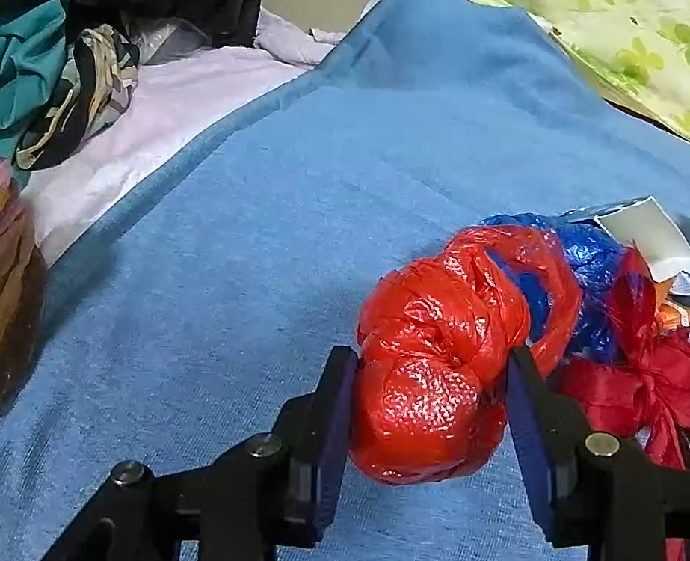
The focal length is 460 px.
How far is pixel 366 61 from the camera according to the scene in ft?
1.576

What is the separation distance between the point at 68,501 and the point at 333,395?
136mm

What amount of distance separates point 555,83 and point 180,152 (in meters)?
0.468

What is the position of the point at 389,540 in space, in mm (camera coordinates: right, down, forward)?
(13, 99, 155)

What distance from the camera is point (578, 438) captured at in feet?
0.246

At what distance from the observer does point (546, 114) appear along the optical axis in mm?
476

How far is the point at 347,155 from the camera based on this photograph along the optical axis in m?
0.338

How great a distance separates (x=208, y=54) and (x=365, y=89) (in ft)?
0.641

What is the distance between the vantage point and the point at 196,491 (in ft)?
0.254

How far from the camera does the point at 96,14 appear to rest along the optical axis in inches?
13.78

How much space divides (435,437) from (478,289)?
48mm

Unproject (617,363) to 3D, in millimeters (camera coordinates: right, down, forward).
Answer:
(124, 41, 183)

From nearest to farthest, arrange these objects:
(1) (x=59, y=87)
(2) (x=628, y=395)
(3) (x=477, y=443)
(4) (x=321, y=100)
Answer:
(3) (x=477, y=443) < (2) (x=628, y=395) < (1) (x=59, y=87) < (4) (x=321, y=100)

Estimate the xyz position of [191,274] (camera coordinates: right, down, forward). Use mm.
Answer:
(-82, -2, 235)

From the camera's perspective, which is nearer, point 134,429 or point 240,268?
point 134,429

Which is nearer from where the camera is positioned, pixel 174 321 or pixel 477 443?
pixel 477 443

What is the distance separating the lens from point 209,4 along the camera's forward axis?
44.0 cm

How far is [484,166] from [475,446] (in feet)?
0.965

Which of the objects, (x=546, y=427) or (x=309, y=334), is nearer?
(x=546, y=427)

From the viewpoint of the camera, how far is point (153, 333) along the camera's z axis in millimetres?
206

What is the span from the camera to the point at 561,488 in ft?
0.219

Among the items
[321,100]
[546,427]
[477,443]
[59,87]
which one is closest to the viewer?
[546,427]

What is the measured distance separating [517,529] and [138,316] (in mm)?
195
